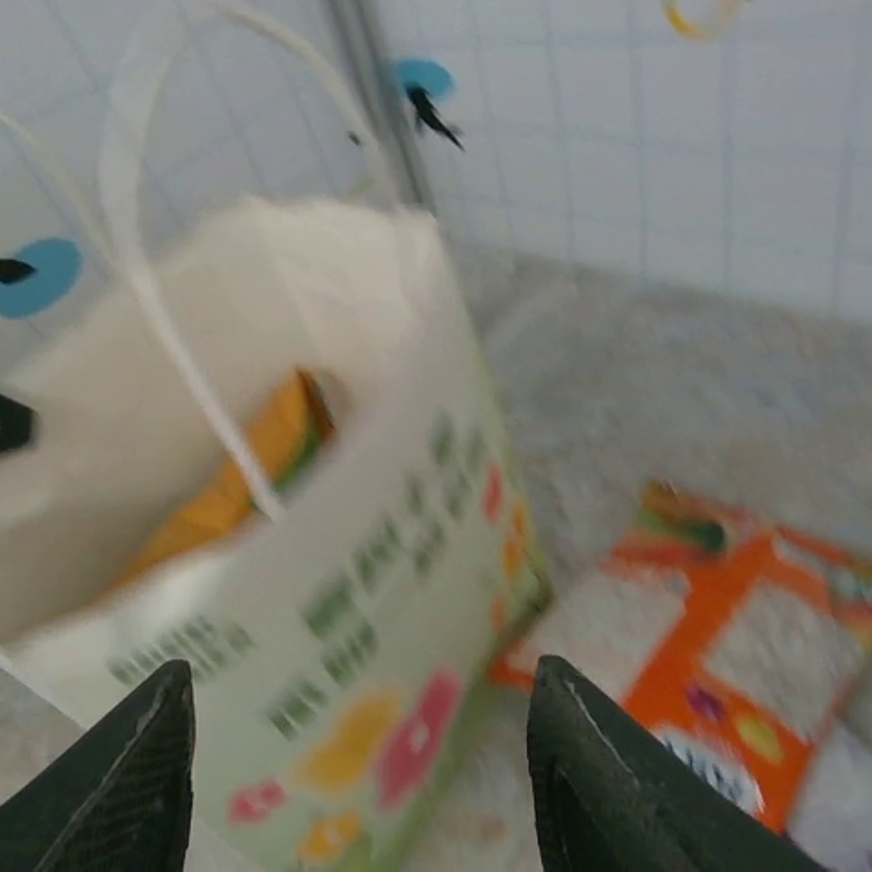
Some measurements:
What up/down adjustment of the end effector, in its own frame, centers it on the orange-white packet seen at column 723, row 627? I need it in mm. 151 millimetres down
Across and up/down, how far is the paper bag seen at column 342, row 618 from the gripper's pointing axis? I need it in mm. 5 millimetres left, then 72 millimetres down
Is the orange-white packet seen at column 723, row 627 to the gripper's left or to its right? right
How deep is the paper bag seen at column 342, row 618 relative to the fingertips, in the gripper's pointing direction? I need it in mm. about 101 millimetres
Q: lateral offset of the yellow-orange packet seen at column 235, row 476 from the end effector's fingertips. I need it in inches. 2 inches left
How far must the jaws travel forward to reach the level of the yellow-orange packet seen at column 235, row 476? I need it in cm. about 22 centimetres
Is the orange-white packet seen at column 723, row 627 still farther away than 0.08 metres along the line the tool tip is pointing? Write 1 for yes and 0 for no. 1
